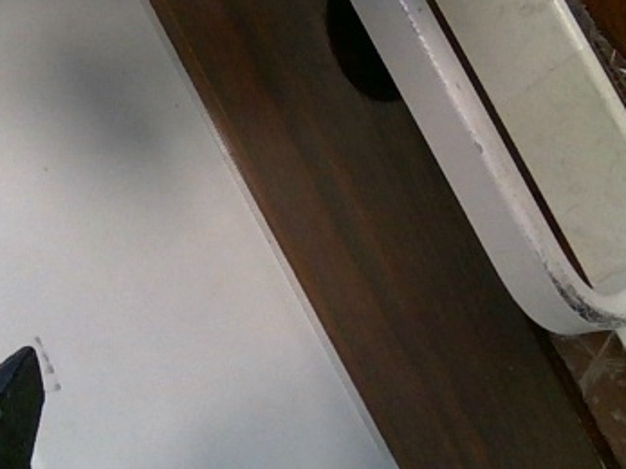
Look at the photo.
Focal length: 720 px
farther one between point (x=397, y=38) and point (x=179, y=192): point (x=179, y=192)
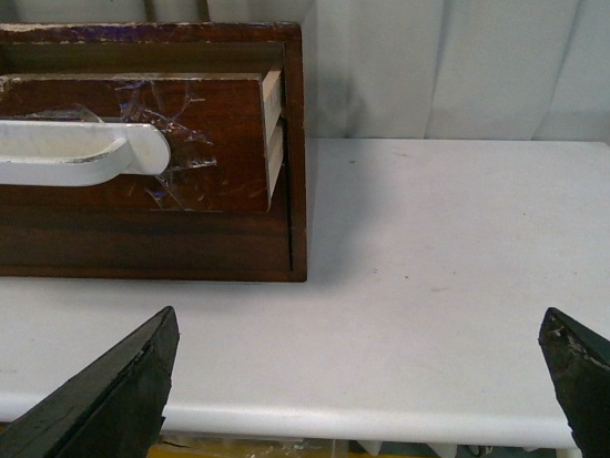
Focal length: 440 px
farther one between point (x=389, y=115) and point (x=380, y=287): point (x=389, y=115)
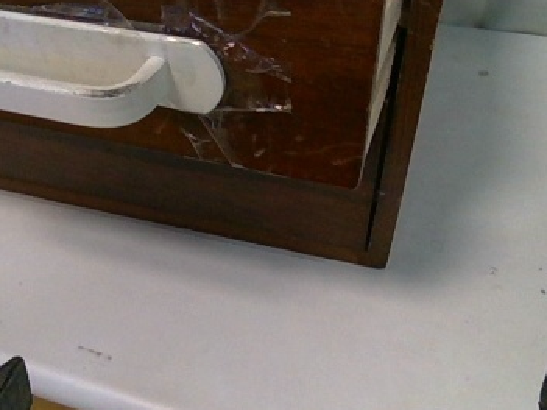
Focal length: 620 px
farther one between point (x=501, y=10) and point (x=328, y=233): point (x=501, y=10)
